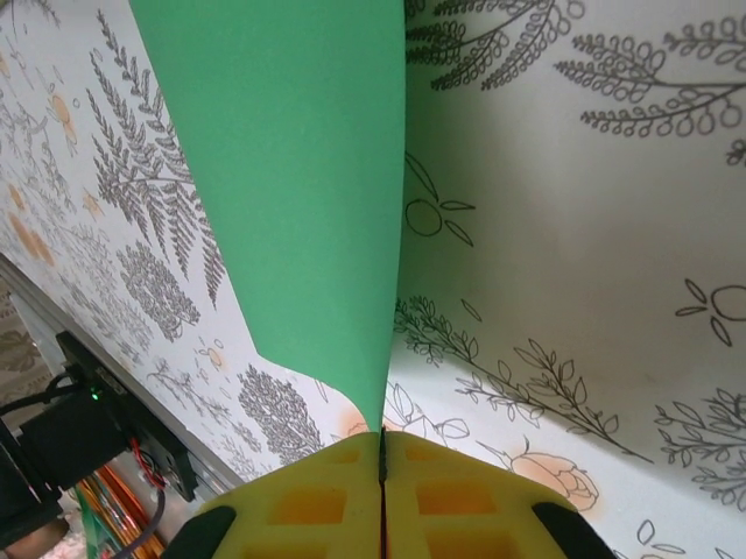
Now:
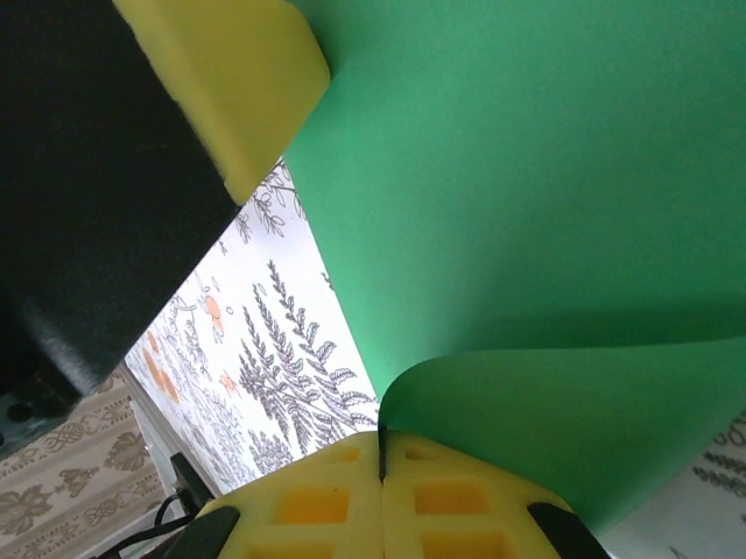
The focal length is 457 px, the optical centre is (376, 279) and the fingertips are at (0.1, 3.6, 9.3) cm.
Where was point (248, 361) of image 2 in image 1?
[102, 160]
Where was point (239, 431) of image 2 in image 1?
[109, 260]
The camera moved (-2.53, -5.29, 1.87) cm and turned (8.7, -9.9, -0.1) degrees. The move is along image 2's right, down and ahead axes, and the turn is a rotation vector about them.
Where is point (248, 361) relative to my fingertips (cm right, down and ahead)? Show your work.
Match in image 1: (102, 160)
Lens distortion: small
Without the rotation = (102, 160) rotated by (-8.7, 9.9, 0.1) degrees = (206, 238)
Shift in y = 238 − 361 = -123 px
Pixels from centre = 238 − 279 = -41 px
Depth = (focal length × move down − pixels from centre × move ahead) ÷ shift = (457 × (-5.29) − (-41) × 1.87) ÷ (-123) = (-2417.53 − (-76.67)) ÷ (-123) = -2340.86 ÷ (-123) = 19.0 cm
Right of the camera = (x − centre x) × depth ÷ focal length = (248 − 376) × 19.0 ÷ 457 = -5.3 cm
Down from the camera = (y − centre y) × depth ÷ focal length = (361 − 279) × 19.0 ÷ 457 = 3.4 cm
Offset = (right, down, depth) − fingertips = (-5.3, 3.4, 19.0) − (0.1, 3.6, 9.3) = (-5.4, -0.2, 9.7) cm
Between the fingers? no
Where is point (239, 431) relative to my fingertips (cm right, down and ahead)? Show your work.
Match in image 1: (109, 260)
Lens distortion: small
Without the rotation = (109, 260) rotated by (-8.7, 9.9, 0.1) degrees = (205, 328)
Shift in y = 328 − 431 = -103 px
Pixels from centre = 328 − 279 = 49 px
Depth = (focal length × move down − pixels from centre × move ahead) ÷ shift = (457 × (-5.29) − 49 × 1.87) ÷ (-103) = (-2417.53 − 91.63) ÷ (-103) = -2509.16 ÷ (-103) = 24.4 cm
Right of the camera = (x − centre x) × depth ÷ focal length = (239 − 376) × 24.4 ÷ 457 = -7.3 cm
Down from the camera = (y − centre y) × depth ÷ focal length = (431 − 279) × 24.4 ÷ 457 = 8.1 cm
Offset = (right, down, depth) − fingertips = (-7.3, 8.1, 24.4) − (0.1, 3.6, 9.3) = (-7.4, 4.5, 15.1) cm
Between the fingers? no
